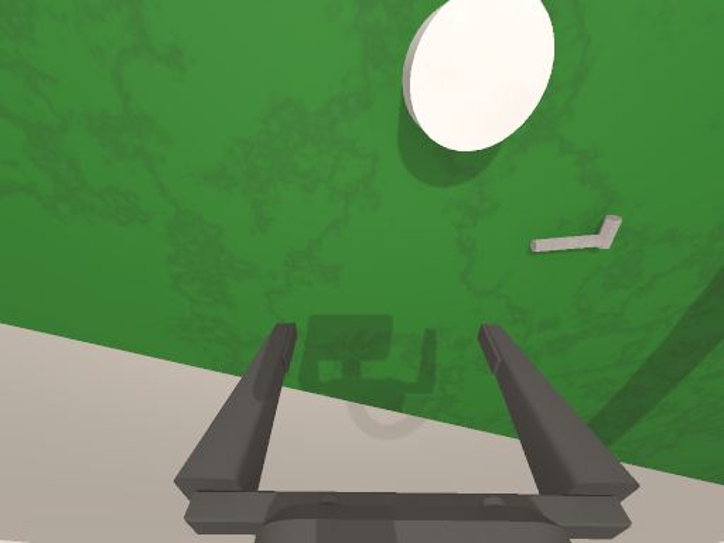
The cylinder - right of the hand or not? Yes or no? Yes
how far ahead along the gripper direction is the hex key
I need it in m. Approximately 0.07 metres
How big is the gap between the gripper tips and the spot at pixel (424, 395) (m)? Approximately 0.18 metres
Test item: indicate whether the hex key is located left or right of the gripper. Right
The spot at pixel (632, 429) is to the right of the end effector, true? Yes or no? Yes
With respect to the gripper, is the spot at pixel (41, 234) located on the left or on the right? Left
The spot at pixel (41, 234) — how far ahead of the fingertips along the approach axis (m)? Approximately 0.07 metres
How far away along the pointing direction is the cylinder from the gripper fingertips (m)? Approximately 0.04 metres
